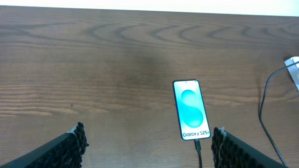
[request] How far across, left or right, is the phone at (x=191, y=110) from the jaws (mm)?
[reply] 107mm to the right
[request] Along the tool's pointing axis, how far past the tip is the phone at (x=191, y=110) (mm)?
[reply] 255mm
